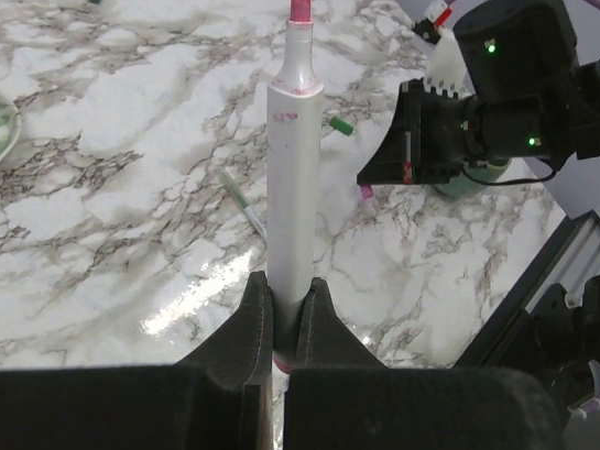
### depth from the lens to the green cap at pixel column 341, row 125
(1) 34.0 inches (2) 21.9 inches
(2) 21.9 inches

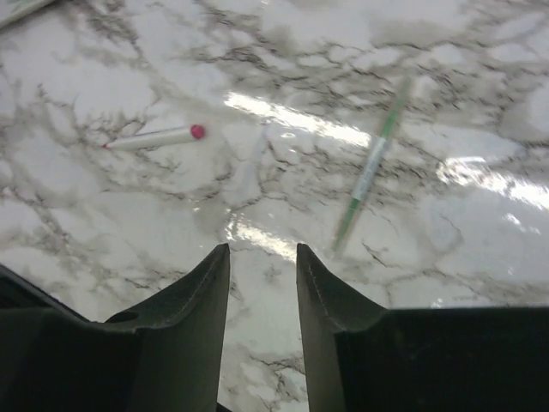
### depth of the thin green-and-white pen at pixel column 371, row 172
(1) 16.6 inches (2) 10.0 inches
(2) 10.0 inches

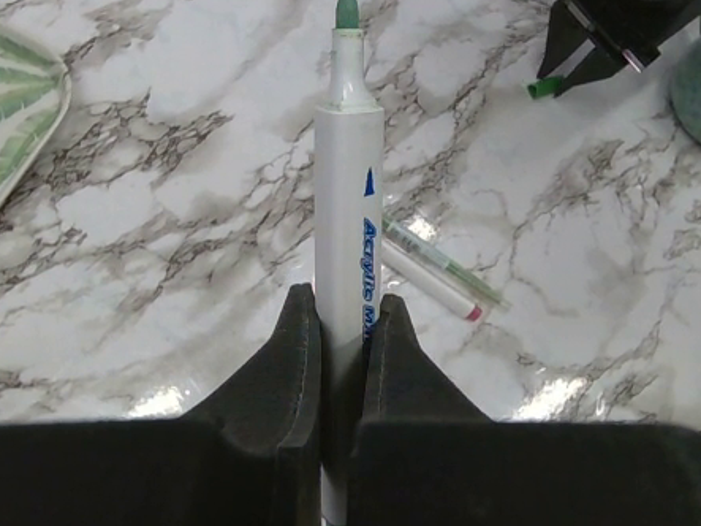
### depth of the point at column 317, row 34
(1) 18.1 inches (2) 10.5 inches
(1) 18.1 inches

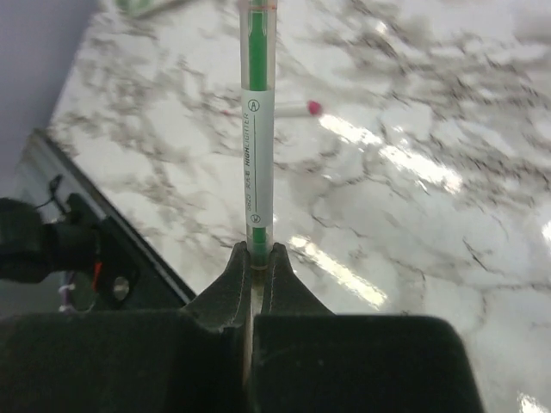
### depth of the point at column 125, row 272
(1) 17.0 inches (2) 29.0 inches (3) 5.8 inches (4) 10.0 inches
(1) 17.0 inches

